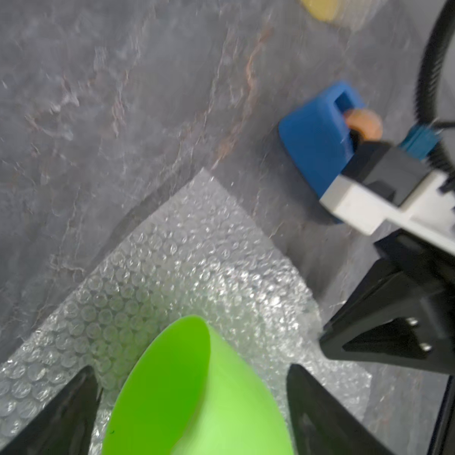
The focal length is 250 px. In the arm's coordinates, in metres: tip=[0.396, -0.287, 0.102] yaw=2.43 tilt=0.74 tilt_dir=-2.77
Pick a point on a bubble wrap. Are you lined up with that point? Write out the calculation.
Bubble wrap: at (195, 262)
Going straight down, the gripper lands at: (141, 330)
Error right in the image ≈ 0.041 m
Error up in the image ≈ 0.044 m
Image right, in the arm's axes = (cos(yaw), sin(yaw)) = (cos(2.43), sin(2.43)) = (-0.757, 0.653)
Image up, in the arm's axes = (-sin(yaw), cos(yaw)) = (-0.653, -0.757)
Move = error right × image right + error up × image up = 0.041 × (-0.757, 0.653) + 0.044 × (-0.653, -0.757) = (-0.060, -0.007) m
Goal = tip + move = (0.396, -0.287) + (-0.060, -0.007) = (0.336, -0.294) m
Distance to move = √((-0.060)² + (-0.007)²) = 0.060 m
Lined up (within 0.02 m)? 0.060 ≥ 0.02, so no
